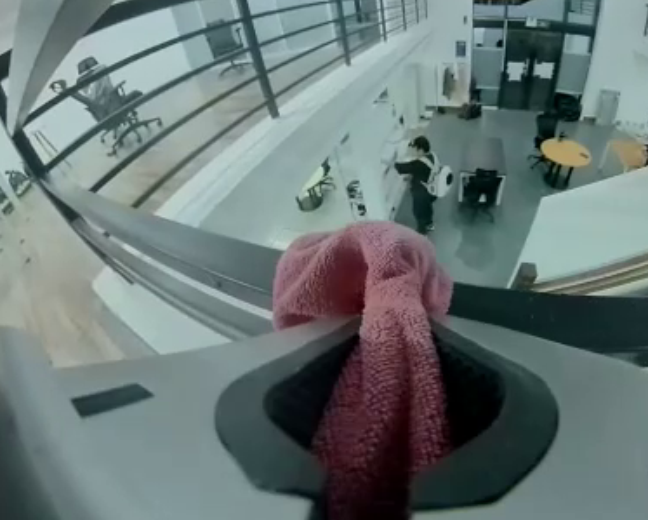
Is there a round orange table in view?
Yes.
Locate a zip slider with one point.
No zip slider in view, so I can't say.
